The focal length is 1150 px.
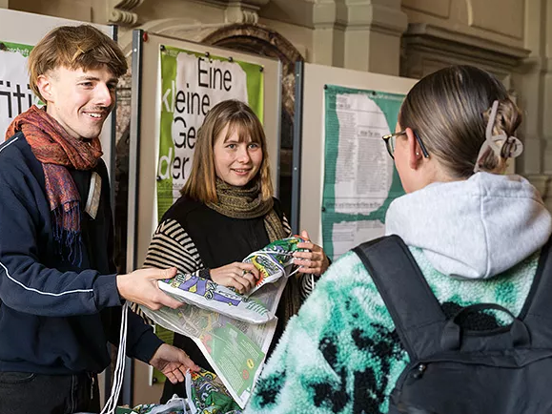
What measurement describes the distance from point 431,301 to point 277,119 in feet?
12.0

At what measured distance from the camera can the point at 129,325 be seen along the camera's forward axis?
285 centimetres

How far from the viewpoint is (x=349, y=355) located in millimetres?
1476

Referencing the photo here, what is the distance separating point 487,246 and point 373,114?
4199mm

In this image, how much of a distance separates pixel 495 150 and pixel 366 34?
5575 millimetres

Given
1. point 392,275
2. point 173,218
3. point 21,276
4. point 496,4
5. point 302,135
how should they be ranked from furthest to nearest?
point 496,4
point 302,135
point 173,218
point 21,276
point 392,275

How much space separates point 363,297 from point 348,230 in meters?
4.11

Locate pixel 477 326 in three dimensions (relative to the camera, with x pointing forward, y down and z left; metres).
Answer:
(1.46, 0.15, -0.25)

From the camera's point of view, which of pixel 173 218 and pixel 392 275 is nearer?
pixel 392 275

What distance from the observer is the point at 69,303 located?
7.90 ft

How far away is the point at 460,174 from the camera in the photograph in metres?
1.65

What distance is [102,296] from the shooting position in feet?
7.95

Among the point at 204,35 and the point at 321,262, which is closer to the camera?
the point at 321,262

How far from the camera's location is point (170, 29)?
223 inches

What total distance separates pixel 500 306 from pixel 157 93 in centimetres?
291

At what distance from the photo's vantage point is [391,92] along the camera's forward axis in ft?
19.1

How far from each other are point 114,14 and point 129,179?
150 cm

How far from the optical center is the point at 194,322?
2.59m

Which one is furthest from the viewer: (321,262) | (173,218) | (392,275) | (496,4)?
(496,4)

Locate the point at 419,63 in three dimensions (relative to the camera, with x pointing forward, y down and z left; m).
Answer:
(8.22, -1.02, -1.02)

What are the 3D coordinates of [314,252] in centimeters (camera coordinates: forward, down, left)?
(306, 12, -10)

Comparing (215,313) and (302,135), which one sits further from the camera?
(302,135)

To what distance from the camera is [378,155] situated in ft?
18.9
